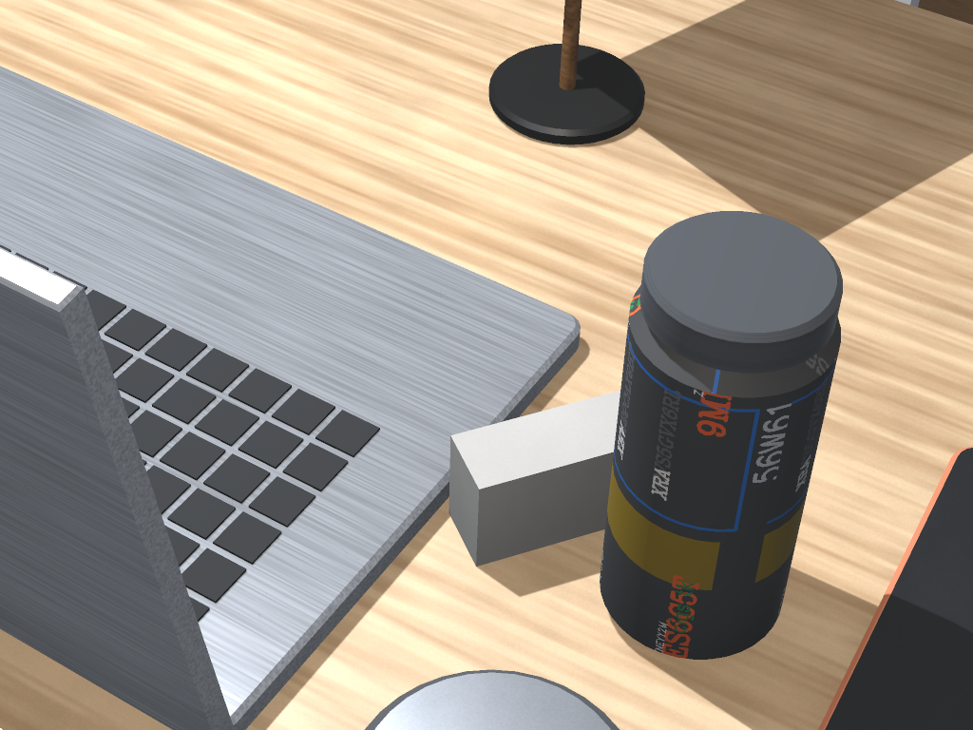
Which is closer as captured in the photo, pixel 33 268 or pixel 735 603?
pixel 33 268

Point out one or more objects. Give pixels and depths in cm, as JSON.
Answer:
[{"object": "jar", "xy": [717, 430], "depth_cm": 50.6}]

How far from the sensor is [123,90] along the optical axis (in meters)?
0.798

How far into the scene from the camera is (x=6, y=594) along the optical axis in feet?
1.819

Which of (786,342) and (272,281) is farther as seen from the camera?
(272,281)

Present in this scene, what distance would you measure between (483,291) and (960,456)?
0.185 meters

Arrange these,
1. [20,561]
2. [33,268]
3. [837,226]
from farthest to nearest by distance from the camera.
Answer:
[837,226] > [20,561] > [33,268]

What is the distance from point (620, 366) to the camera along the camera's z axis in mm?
682

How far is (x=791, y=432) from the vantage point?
1.682 ft

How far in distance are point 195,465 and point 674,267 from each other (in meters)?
0.201

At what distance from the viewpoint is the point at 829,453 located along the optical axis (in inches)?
25.69

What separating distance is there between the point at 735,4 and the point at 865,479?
0.994ft

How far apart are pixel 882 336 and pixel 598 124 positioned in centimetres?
15.9

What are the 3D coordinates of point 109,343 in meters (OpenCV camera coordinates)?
(-0.137, -0.008, 0.664)

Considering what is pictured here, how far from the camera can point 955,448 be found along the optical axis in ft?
2.153

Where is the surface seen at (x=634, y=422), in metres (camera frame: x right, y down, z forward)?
(0.043, 0.017, 0.527)

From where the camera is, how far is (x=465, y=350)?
66.8 cm

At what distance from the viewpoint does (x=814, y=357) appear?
1.653 ft
